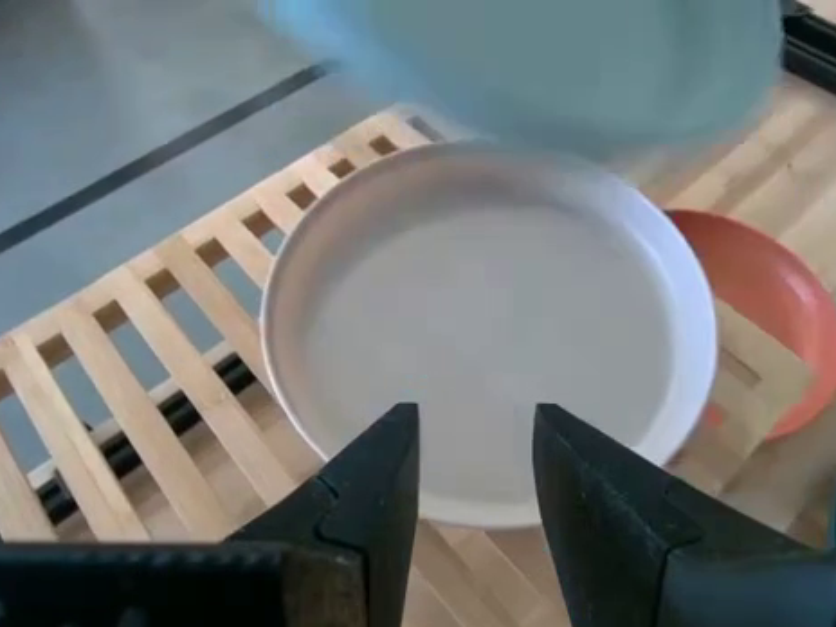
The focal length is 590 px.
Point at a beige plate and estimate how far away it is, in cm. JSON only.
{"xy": [480, 343], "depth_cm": 25.2}
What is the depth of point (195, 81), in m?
1.924
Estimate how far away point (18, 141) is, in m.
1.787
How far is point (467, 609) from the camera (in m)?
0.202
